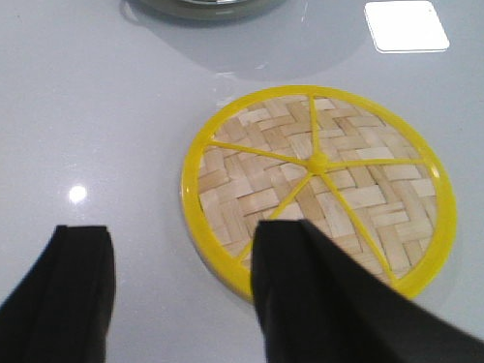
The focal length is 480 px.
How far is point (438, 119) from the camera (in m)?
0.460
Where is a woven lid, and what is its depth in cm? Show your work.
Pixel: (322, 183)
Edge pixels: (181, 194), (452, 190)
Apparent size = √((452 − 181)² + (194 − 190)²) = 271 px
True size ≈ 22.1 cm
Depth = focal length × true size / apparent size = 480 × 22.1 / 271 = 39.1 cm
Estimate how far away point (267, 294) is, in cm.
9.2
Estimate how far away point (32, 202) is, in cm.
42.6
